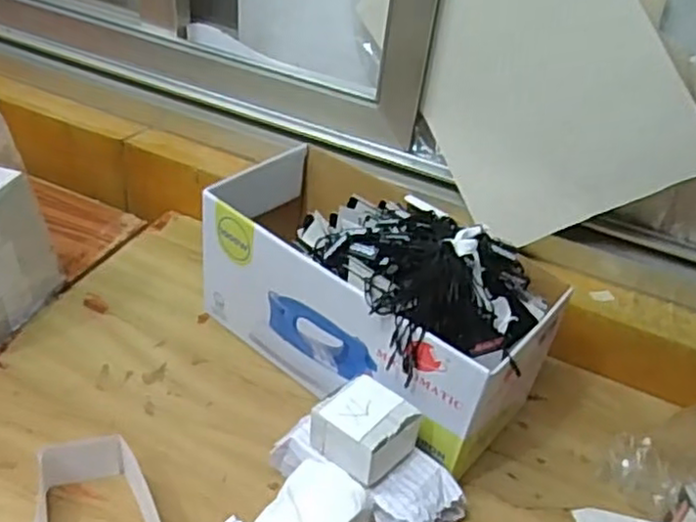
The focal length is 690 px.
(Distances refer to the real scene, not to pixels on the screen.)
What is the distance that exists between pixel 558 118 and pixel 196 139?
1.253 feet

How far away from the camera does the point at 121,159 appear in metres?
0.749

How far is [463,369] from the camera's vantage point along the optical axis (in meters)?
0.447

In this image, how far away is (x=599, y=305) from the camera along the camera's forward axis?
0.610 m

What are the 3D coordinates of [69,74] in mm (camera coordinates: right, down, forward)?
(-313, -209, 765)

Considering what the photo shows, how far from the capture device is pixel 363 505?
1.483 feet

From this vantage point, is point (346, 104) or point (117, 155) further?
point (117, 155)

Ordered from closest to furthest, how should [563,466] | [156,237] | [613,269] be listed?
[563,466], [613,269], [156,237]

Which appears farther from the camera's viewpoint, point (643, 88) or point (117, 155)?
point (117, 155)

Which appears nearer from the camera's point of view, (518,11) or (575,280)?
(518,11)

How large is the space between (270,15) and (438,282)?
39.3cm

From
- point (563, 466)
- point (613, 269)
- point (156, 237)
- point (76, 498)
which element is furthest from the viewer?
point (156, 237)

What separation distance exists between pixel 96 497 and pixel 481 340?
28.8 cm

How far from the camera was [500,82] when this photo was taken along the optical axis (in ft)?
1.955

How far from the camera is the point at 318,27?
2.230 ft

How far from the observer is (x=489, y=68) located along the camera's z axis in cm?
59.7

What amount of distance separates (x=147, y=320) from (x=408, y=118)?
1.006 feet

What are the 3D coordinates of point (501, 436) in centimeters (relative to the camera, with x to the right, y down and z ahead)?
(12.5, 14.3, 56.2)

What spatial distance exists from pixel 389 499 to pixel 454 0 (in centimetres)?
40.6

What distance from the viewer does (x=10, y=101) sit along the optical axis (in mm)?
769

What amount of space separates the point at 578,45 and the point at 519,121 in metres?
0.081

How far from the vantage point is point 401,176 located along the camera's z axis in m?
0.680

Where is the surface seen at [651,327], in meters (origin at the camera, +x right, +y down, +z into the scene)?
(0.259, 0.057, 0.591)
